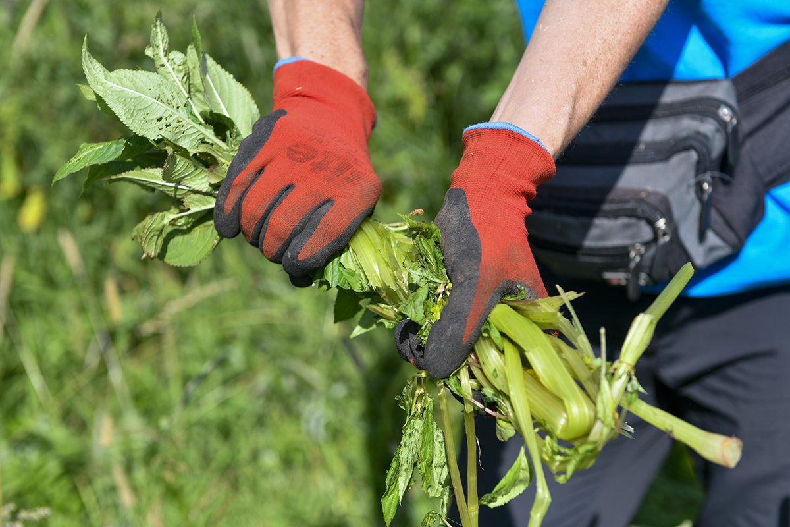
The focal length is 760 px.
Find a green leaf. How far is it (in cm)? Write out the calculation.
Pixel: (147, 103)
Opposite edges: (82, 62), (226, 146)
Size in the image = sqrt((226 - 82)**2 + (146 - 62)**2) = 167 px
True size ~ 13.2 cm
Depth = focal length * true size / size in the image = 760 * 13.2 / 167 = 60.1 cm
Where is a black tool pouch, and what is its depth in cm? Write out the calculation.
Pixel: (642, 186)
Opposite edges: (560, 273), (732, 85)
Size in the image = sqrt((732 - 560)**2 + (273 - 85)**2) = 255 px
True size ~ 21.9 cm
Depth = focal length * true size / size in the image = 760 * 21.9 / 255 = 65.3 cm
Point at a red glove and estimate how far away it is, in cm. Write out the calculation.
Pixel: (482, 241)
Opposite edges: (440, 376), (516, 130)
Size in the image = sqrt((516 - 440)**2 + (376 - 130)**2) = 257 px
True size ~ 18.3 cm
Depth = focal length * true size / size in the image = 760 * 18.3 / 257 = 54.1 cm
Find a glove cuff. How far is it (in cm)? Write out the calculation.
Pixel: (323, 91)
Opposite edges: (274, 70), (375, 114)
Size in the image = sqrt((375 - 274)**2 + (114 - 70)**2) = 110 px
True size ~ 9.3 cm
Depth = focal length * true size / size in the image = 760 * 9.3 / 110 = 64.3 cm
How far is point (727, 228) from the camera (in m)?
0.641
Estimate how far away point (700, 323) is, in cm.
69.3
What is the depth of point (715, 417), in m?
0.708
